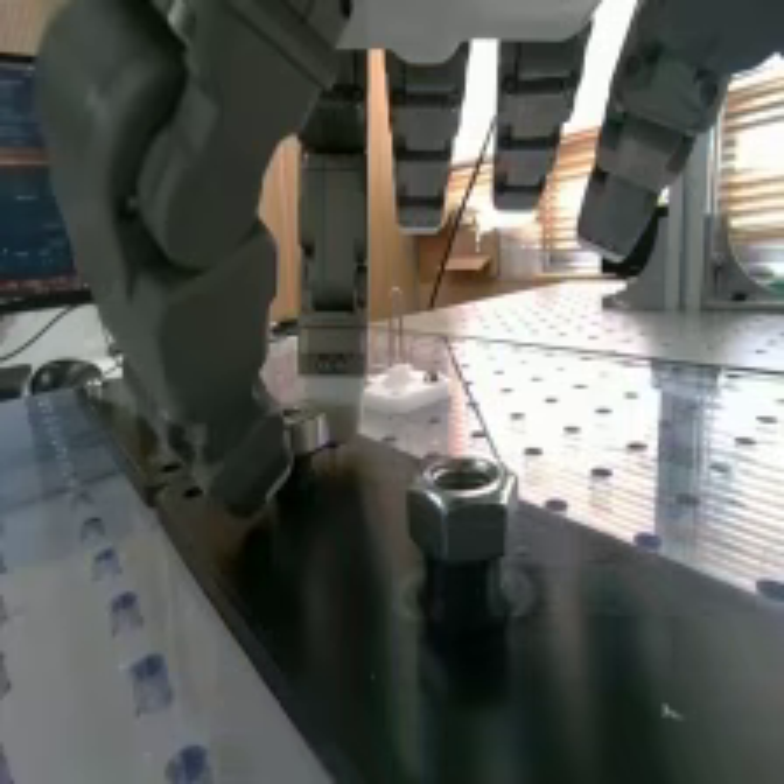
the large silver nut seen at x=460, y=509 aperture needed: 18 mm.
estimated depth of the large silver nut seen at x=460, y=509: 81 mm.
